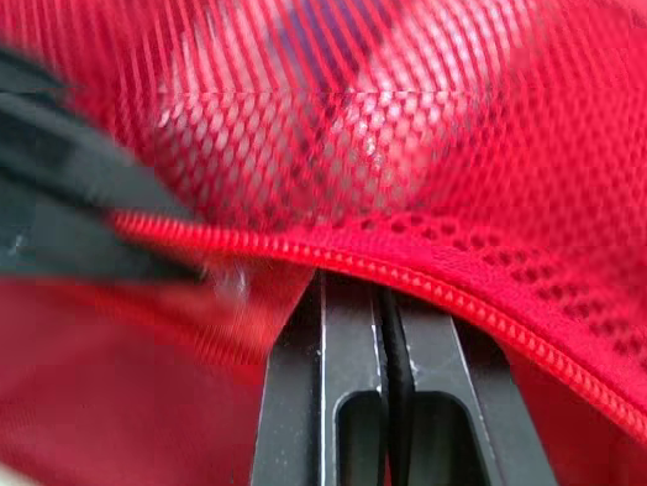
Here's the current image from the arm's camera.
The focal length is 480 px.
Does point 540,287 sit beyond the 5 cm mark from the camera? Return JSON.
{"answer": true}
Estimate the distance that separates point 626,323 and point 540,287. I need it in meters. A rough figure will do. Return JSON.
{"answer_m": 0.02}
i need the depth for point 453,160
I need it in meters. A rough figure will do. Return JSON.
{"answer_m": 0.10}
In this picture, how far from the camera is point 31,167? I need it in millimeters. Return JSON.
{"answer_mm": 70}
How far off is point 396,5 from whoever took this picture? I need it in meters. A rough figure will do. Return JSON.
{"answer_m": 0.11}
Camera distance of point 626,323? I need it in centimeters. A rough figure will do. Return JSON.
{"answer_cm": 9}
